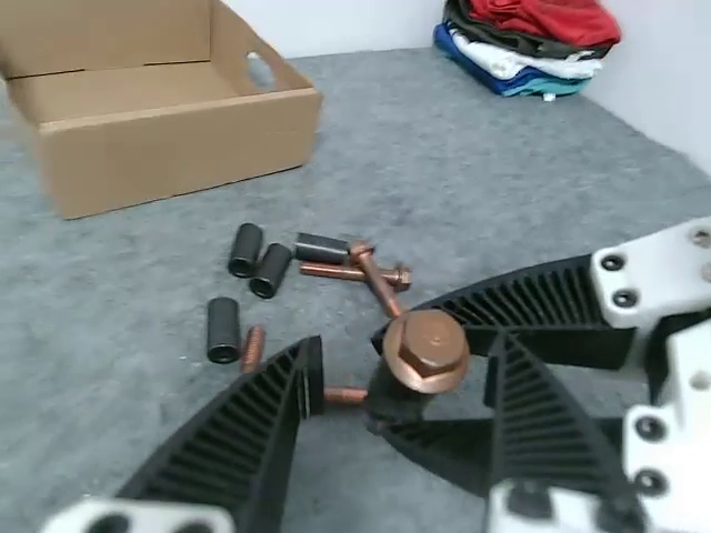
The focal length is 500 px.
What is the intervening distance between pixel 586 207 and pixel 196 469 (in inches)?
18.57

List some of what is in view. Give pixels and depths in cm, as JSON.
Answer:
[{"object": "sleeve", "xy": [391, 405], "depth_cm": 13.1}]

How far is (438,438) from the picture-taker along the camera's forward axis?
12.7 cm

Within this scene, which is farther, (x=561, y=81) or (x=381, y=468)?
(x=561, y=81)

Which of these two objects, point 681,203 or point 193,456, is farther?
point 681,203

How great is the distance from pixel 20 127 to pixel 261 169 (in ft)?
0.509

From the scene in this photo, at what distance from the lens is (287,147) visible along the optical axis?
388 mm

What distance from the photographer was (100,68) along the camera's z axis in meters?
0.438

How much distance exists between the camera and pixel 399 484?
253 millimetres

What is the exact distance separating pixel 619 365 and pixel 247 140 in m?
0.292

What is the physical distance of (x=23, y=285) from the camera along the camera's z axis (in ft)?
0.921

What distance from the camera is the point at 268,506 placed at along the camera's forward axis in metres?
0.084

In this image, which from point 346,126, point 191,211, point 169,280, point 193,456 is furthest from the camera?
point 346,126

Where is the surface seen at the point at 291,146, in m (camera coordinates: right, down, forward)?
(-0.048, -0.094, 0.390)

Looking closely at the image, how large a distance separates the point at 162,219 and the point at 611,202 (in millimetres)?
413

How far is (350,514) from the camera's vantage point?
23.7cm

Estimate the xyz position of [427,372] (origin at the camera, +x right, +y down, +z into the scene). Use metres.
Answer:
(0.017, 0.025, 0.116)

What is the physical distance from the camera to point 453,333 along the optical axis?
11.9cm
